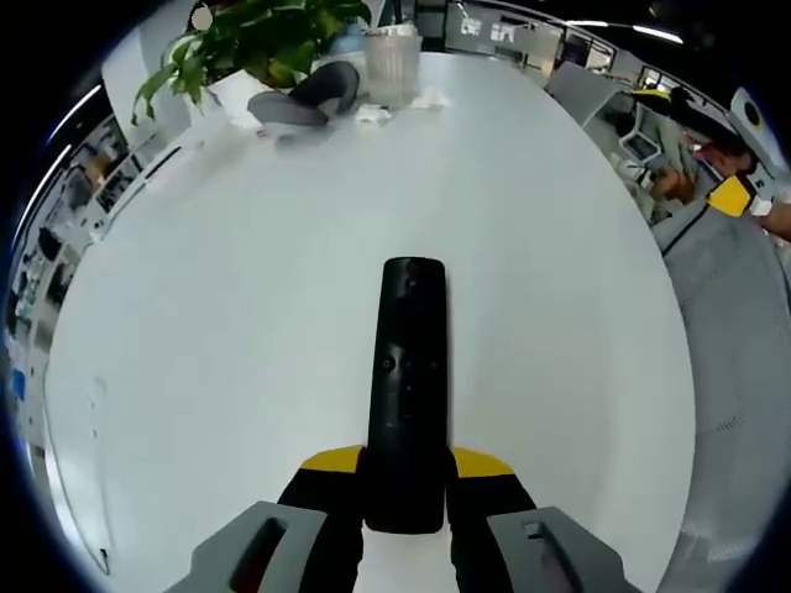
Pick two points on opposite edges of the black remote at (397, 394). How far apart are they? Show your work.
Real span ≈ 3.5 cm
Endpoints: (371, 393), (446, 398)
Span in the image = √((446 − 371)² + (398 − 393)²) = 75 px
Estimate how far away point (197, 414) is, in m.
0.12
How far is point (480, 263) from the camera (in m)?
0.17
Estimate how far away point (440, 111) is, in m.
0.29
